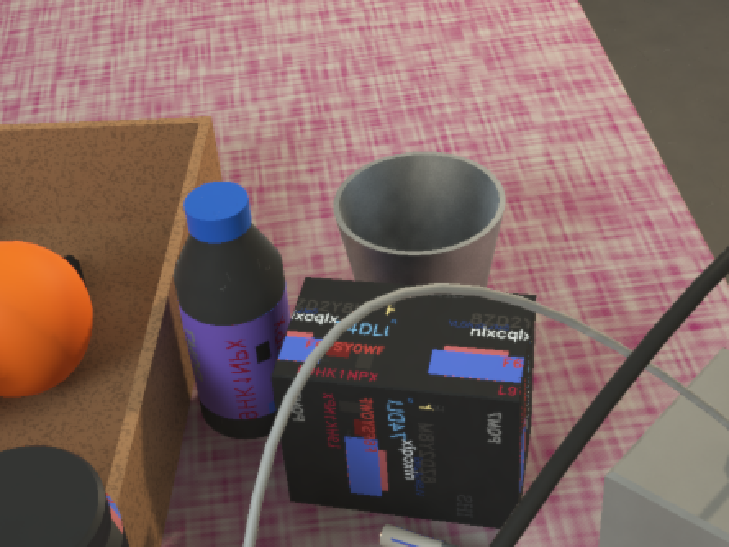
please estimate depth for the box located at (408, 403)
I need it in m. Answer in a sentence. I'd estimate 0.549m.
Estimate how far from the lens the spot at pixel (412, 277) is. I need it in m. Tell me briefly. About 0.638m.
How far off is the spot at pixel (272, 338) from whoever took this picture in m? Answer in a sentence. Its depth is about 0.610m.
